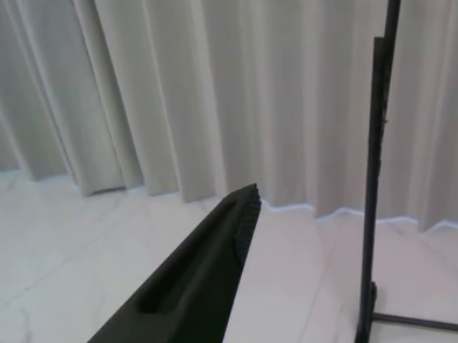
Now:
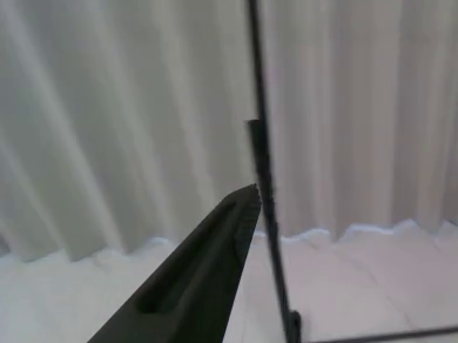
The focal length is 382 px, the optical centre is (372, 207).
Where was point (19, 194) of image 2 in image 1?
[161, 133]
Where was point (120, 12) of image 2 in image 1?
out of view
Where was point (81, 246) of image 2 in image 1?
[194, 190]
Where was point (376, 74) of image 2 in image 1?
out of view
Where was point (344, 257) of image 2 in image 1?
[430, 248]
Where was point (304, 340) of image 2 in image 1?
[377, 310]
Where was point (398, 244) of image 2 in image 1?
out of view
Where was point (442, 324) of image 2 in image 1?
out of view
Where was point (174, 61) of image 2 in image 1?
[309, 27]
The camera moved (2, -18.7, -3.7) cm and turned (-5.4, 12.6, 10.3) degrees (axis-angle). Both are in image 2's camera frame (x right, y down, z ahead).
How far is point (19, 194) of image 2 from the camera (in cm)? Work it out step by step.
Match in image 1: (161, 133)
Lens distortion: too large to triangulate
Depth by eye ≈ 123.2 cm
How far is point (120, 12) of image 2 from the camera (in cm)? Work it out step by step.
Match in image 1: out of view, so can't triangulate
Depth by eye ≈ 100.9 cm
